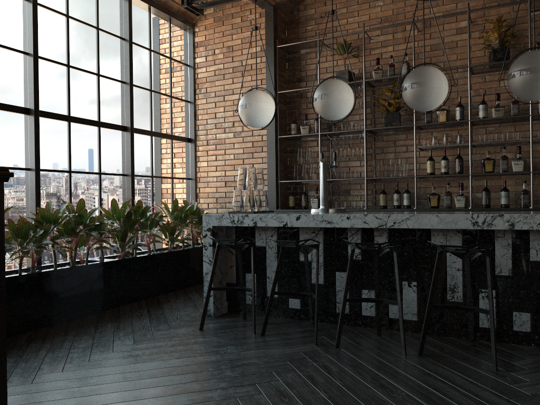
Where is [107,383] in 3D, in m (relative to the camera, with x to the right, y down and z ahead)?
(-0.91, 1.01, 2.61)

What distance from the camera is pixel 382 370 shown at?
2.75m

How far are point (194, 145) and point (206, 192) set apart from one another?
0.68m

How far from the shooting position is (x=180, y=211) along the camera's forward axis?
5.49 metres

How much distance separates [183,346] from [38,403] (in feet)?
3.48

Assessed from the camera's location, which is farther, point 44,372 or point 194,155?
point 194,155

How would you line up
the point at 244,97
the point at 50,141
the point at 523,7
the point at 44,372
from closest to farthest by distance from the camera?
the point at 44,372
the point at 244,97
the point at 50,141
the point at 523,7

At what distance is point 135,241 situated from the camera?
5048 mm

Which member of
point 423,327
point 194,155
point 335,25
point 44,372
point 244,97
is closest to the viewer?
point 44,372

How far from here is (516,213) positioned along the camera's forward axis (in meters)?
3.04

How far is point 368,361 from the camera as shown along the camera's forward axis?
2.91 metres

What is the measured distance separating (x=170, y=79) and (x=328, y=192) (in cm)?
255

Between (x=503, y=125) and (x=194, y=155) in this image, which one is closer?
(x=503, y=125)

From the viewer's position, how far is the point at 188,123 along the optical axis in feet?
21.4

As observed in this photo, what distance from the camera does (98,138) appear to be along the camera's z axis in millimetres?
5076

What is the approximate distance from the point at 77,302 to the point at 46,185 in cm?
122

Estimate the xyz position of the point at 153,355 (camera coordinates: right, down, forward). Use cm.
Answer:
(-77, 101, 308)

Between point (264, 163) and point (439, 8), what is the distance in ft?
8.99

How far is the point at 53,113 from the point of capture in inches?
180

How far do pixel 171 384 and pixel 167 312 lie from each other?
175 cm

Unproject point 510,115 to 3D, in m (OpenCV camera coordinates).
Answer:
(2.61, -0.95, 5.07)

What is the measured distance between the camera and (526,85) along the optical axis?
124 inches

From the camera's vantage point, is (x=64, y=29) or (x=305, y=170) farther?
(x=305, y=170)
